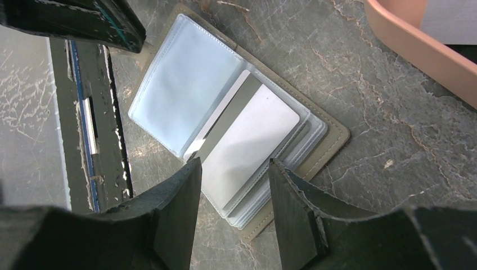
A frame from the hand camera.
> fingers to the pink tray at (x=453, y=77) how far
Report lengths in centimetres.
11.1 cm
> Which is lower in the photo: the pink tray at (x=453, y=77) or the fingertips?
the fingertips
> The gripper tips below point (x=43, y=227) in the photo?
no
